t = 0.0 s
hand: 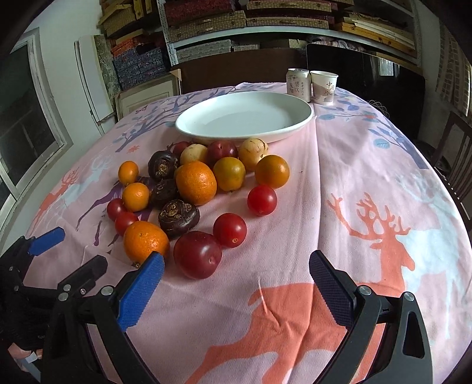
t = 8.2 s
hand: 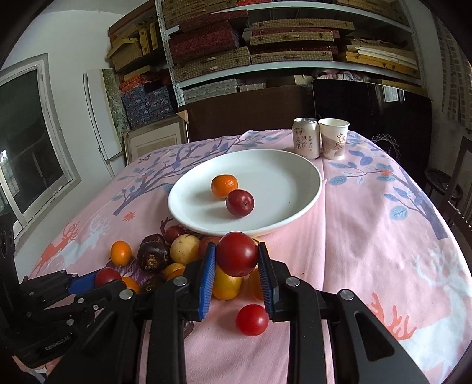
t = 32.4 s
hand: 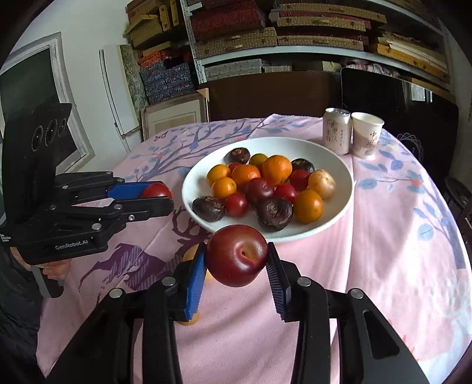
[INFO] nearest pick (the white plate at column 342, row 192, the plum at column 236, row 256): plum
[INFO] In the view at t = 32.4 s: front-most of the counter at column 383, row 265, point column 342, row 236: counter at column 383, row 265
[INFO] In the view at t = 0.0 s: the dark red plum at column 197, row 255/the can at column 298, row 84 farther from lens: can
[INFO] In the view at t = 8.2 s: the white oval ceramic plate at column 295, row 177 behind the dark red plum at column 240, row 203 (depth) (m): 0.072
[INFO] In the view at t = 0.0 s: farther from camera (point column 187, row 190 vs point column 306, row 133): point column 306, row 133
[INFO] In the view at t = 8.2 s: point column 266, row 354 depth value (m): 0.114
